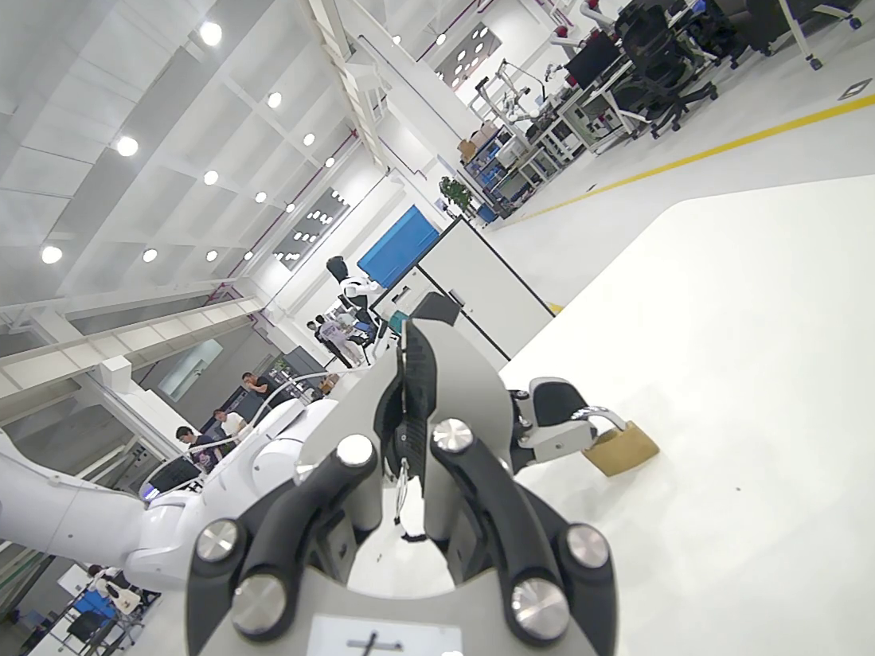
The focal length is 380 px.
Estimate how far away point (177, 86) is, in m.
3.387
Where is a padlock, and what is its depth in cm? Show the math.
Position in the image: (622, 447)
Opposite edges: (589, 459), (628, 421)
Size in the image = √((628 − 589)² + (459 − 421)²) = 54 px
Real size ≈ 4.1 cm
Depth = focal length × real size ÷ size in the image = 380 × 4.1 ÷ 54 = 28.9 cm
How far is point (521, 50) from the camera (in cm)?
553.2
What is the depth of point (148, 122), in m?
3.426
